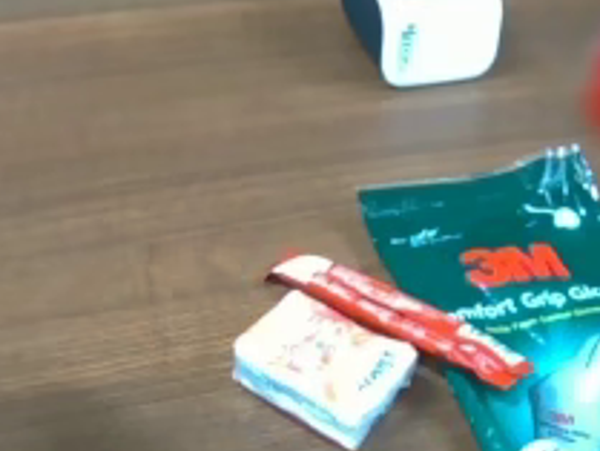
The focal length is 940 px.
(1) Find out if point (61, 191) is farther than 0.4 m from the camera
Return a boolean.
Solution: True
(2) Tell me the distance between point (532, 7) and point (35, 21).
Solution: 0.394 m.
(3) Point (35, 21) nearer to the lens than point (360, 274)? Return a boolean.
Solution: False
